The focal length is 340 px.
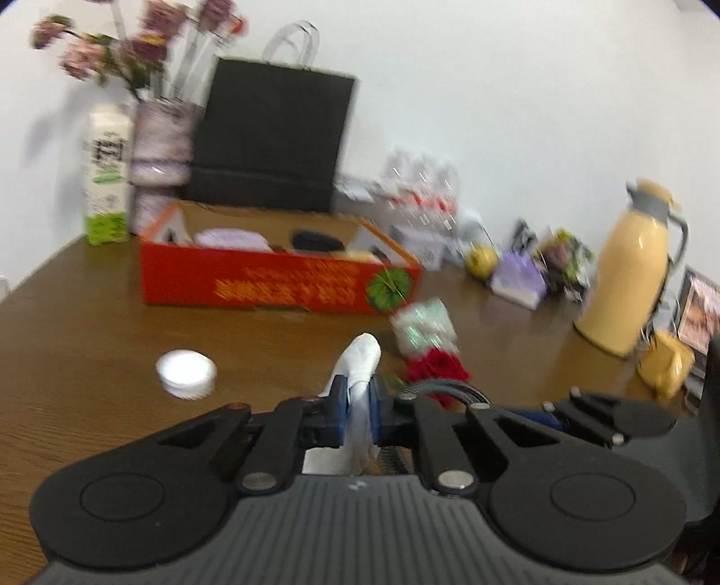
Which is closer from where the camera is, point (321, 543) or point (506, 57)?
point (321, 543)

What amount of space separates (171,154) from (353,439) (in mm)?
540

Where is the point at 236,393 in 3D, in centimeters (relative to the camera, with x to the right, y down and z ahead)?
(-9.3, 7.1, 23.8)

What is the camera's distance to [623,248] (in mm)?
437

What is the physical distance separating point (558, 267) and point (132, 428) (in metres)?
1.008

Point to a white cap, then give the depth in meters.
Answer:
(185,367), 0.224 meters

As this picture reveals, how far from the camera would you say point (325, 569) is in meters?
0.037

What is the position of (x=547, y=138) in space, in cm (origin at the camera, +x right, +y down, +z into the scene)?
(53.2, -45.3, 75.5)

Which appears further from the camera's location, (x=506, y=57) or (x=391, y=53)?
(x=506, y=57)

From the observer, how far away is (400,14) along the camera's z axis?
53.0 cm

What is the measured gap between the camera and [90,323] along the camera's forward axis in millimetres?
255

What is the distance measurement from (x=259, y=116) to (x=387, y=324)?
39.3 cm

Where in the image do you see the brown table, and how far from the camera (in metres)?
[89, 342], 0.232 metres

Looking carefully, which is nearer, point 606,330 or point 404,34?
point 606,330

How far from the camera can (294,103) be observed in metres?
0.482

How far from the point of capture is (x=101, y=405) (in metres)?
0.181

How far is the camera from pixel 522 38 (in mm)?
603

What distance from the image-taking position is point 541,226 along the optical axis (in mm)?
877

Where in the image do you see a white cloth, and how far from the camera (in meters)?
[362, 356], 0.148 meters

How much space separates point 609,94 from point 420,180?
2.763 feet
